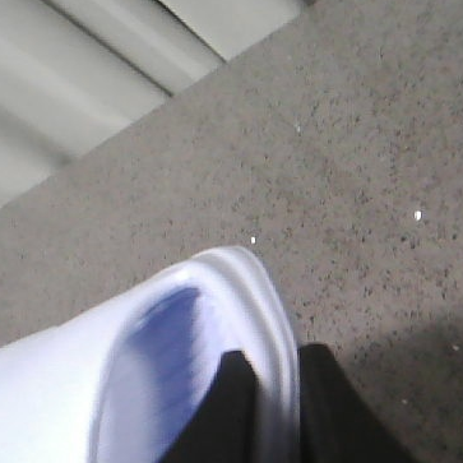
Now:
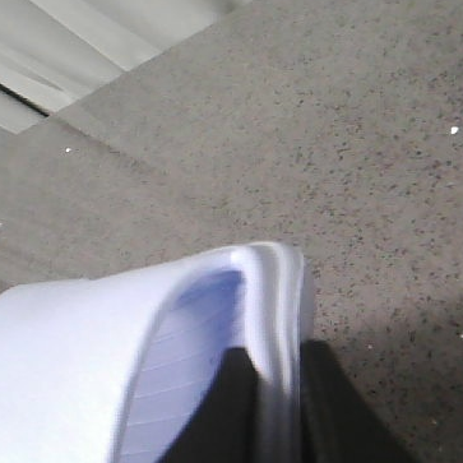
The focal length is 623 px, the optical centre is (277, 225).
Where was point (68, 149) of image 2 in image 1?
out of view
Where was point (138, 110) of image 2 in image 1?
out of view
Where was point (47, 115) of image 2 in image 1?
out of view
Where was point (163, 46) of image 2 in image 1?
[3, 200]
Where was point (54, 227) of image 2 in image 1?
out of view
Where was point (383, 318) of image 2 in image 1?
hidden
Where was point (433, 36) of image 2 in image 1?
[229, 170]
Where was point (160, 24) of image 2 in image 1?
out of view
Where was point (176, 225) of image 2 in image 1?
hidden
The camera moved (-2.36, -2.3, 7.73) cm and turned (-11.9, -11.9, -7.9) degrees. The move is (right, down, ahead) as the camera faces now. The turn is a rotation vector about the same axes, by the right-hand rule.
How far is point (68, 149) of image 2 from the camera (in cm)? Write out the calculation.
In image 1: out of view, so can't triangulate
Depth ≈ 81.4 cm
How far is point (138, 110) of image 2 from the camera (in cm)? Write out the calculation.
In image 1: out of view, so can't triangulate
Depth ≈ 70.8 cm
